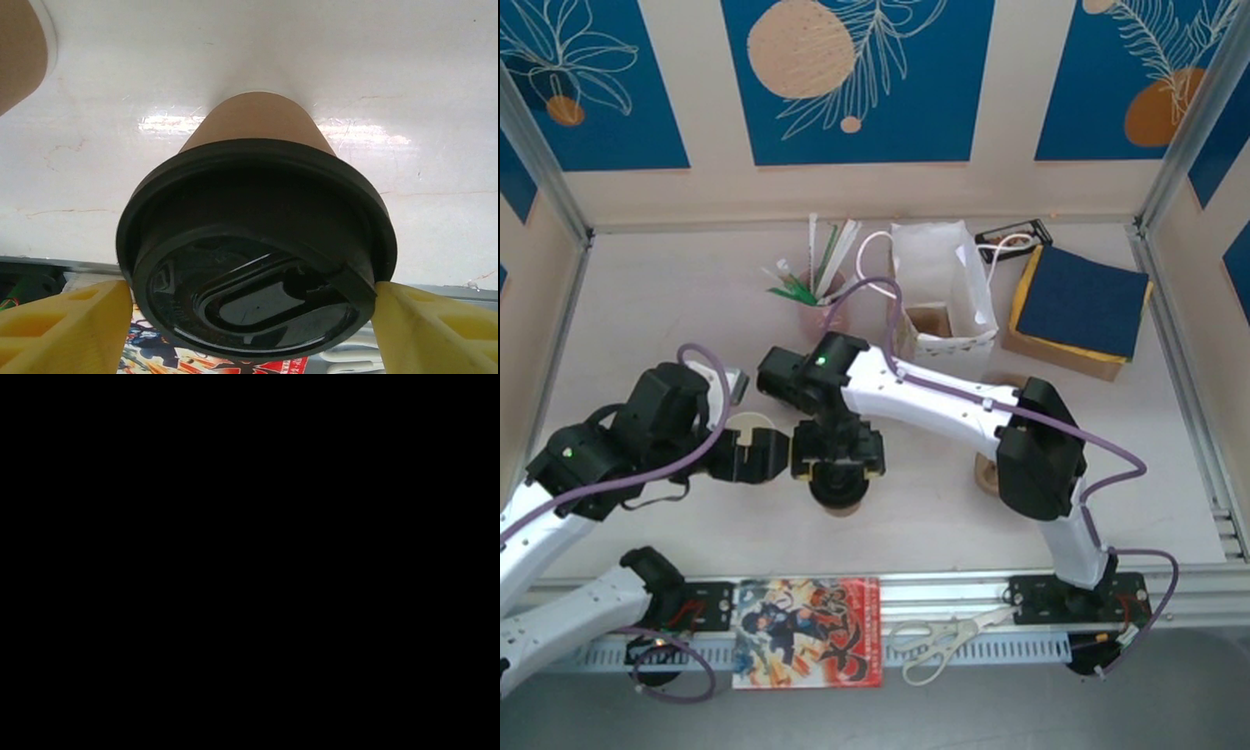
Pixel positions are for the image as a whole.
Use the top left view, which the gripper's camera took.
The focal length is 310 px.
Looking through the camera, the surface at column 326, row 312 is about 8.8 centimeters away.
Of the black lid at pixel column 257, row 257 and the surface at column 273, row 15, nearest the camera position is the black lid at pixel column 257, row 257.
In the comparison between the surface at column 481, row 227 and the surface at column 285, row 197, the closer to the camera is the surface at column 285, row 197.
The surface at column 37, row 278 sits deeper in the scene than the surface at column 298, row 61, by 10.1 centimeters.
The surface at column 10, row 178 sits 20.0 centimeters from the camera.
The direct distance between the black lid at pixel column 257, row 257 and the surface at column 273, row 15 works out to 11.4 centimeters.
